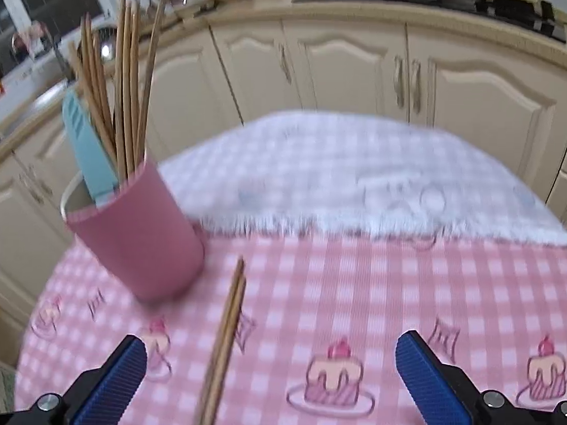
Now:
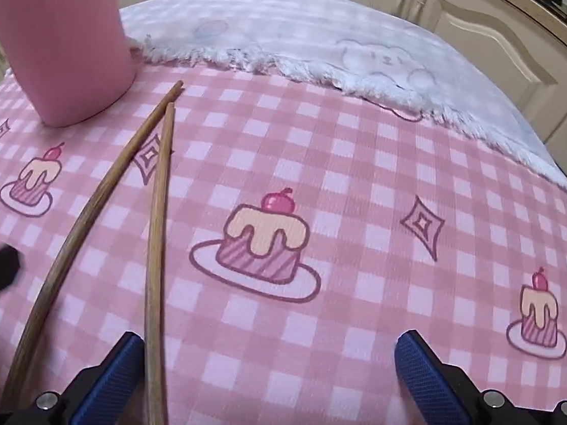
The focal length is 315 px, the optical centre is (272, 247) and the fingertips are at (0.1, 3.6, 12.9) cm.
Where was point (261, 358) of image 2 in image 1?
out of view
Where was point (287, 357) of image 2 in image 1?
out of view
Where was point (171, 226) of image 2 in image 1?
[269, 380]
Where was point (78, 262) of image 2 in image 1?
[217, 414]
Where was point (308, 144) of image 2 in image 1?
[352, 295]
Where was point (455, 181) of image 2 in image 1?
[466, 291]
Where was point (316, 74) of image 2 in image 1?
[347, 227]
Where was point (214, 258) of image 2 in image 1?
[303, 398]
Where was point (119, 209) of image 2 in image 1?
[229, 373]
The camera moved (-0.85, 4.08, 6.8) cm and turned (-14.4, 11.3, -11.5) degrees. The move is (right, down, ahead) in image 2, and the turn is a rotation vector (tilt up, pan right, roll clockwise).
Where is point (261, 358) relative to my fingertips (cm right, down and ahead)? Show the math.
Same point in image 1: out of view, so can't triangulate
Depth by eye ≈ 11.2 cm
Right of the camera ≈ -0.4 cm
Down from the camera ≈ 4.2 cm
From the fingertips = (right, down, depth) - fingertips = (-0.4, 4.2, 11.2) - (0.1, 3.6, 12.9) = (-0.5, 0.6, -1.7) cm
If I closed now, would that point be between the fingertips? yes
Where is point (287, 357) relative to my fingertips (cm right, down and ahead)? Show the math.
Same point in image 1: out of view, so can't triangulate
Depth by eye ≈ 11.3 cm
Right of the camera ≈ 0.6 cm
Down from the camera ≈ 4.2 cm
From the fingertips = (right, down, depth) - fingertips = (0.6, 4.2, 11.3) - (0.1, 3.6, 12.9) = (0.5, 0.6, -1.6) cm
If I closed now, would that point be between the fingertips? yes
